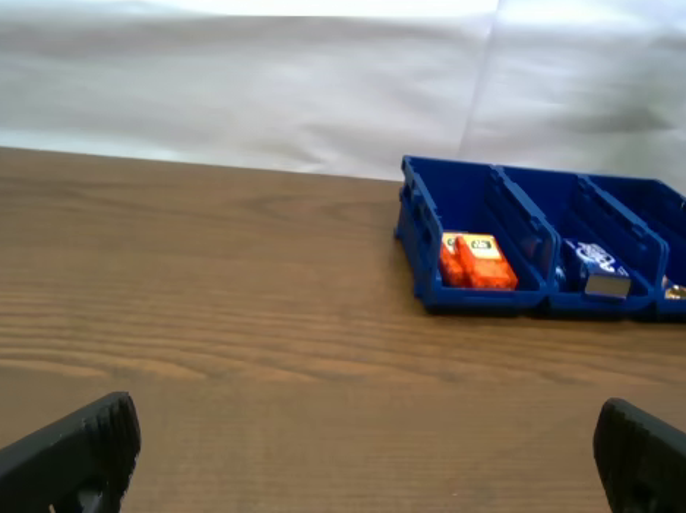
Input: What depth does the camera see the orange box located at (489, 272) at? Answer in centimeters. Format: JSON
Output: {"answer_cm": 38.5}
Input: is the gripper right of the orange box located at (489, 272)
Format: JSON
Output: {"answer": false}
